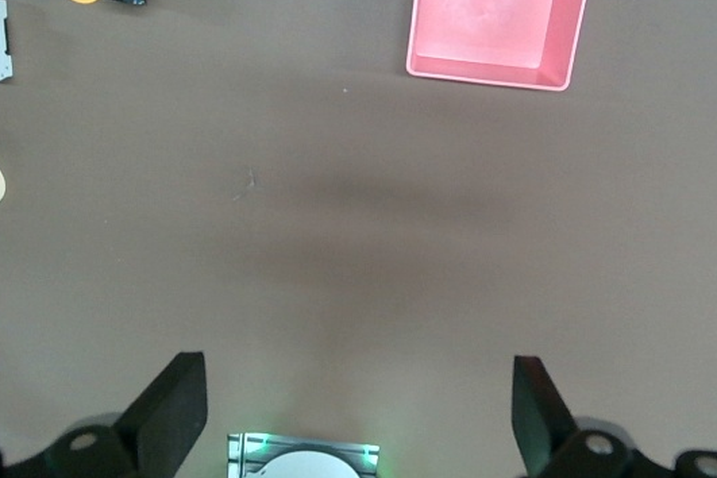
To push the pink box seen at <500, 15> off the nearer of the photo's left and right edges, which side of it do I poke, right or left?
left
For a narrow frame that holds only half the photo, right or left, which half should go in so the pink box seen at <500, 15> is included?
right
